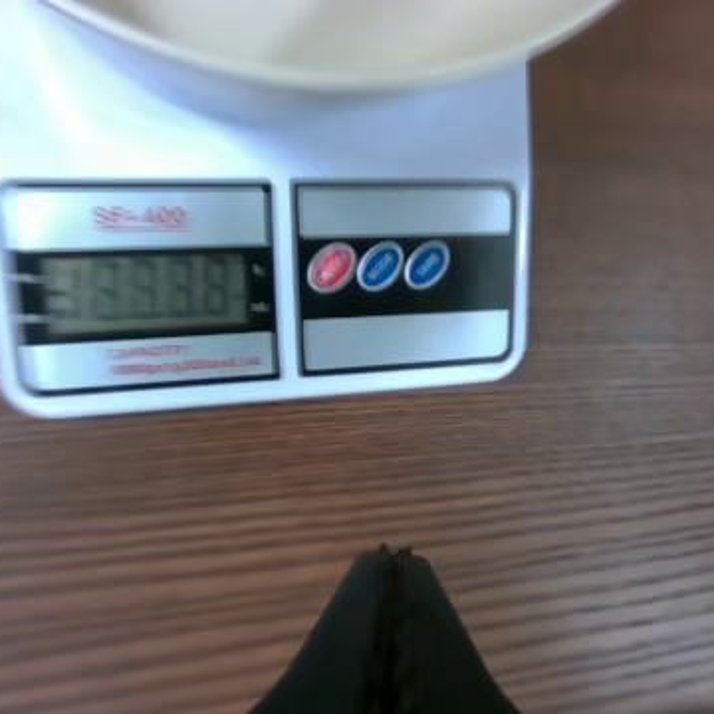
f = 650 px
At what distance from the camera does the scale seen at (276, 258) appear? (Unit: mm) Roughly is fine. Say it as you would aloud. one hundred eighty-one millimetres
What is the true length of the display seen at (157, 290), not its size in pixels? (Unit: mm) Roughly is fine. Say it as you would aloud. fifty-one millimetres
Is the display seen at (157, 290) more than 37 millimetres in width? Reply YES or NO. NO
